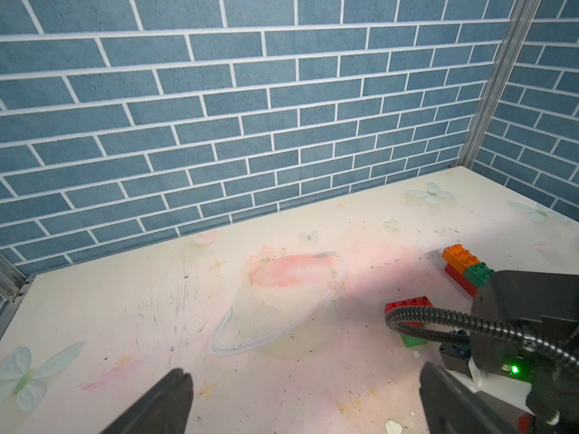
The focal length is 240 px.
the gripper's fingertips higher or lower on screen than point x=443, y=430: higher
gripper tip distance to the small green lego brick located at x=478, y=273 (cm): 39.9
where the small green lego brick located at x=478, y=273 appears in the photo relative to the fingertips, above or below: above
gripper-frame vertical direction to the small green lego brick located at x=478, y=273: down
